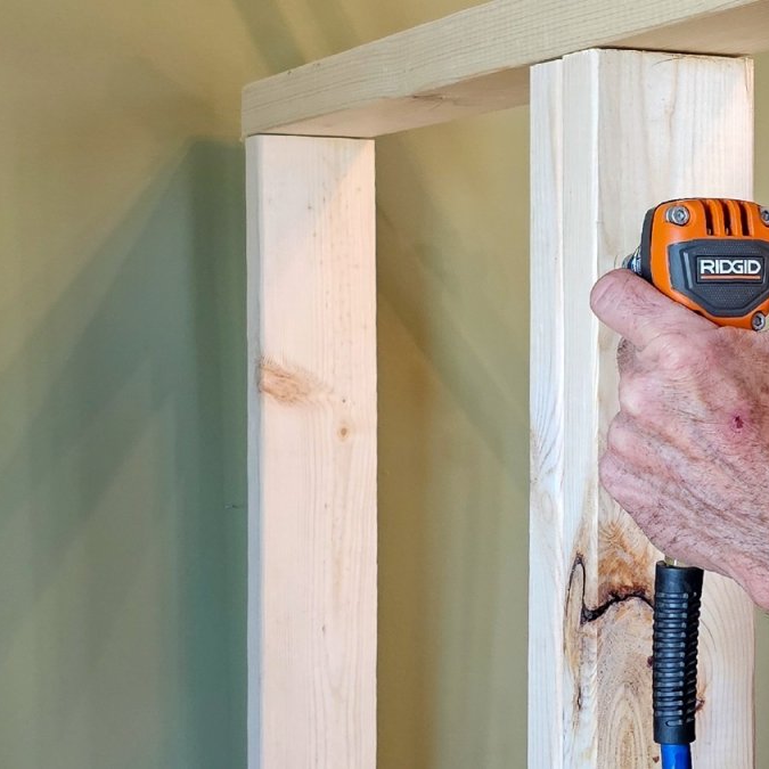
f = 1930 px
Input: Let's figure out how wide the black rubber grip at (675, 653) is.
Output: 2.0cm
Input: How big is the black rubber grip at (675, 653) along its longest side?
Output: About 8.5cm.
